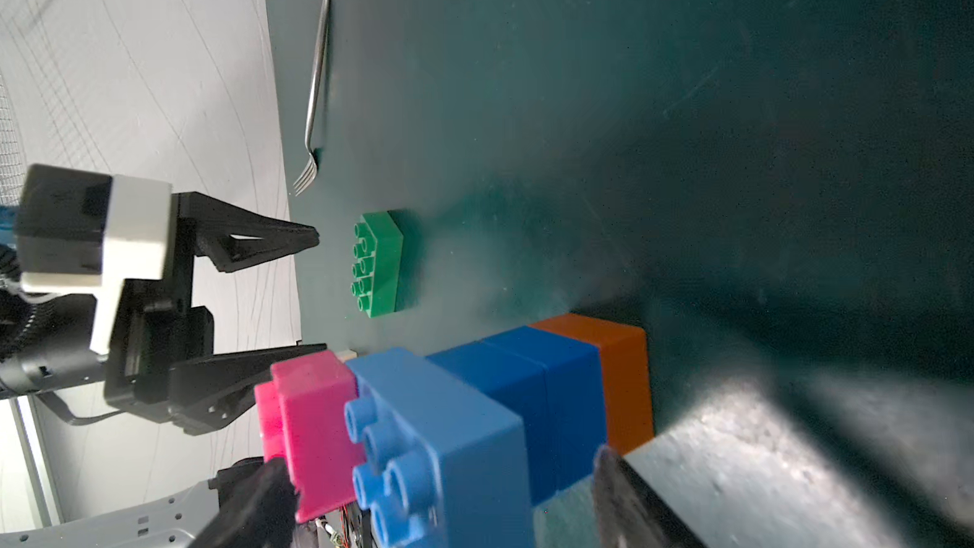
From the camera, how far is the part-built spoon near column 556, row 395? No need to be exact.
4 in

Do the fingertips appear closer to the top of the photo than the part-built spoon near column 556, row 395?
no

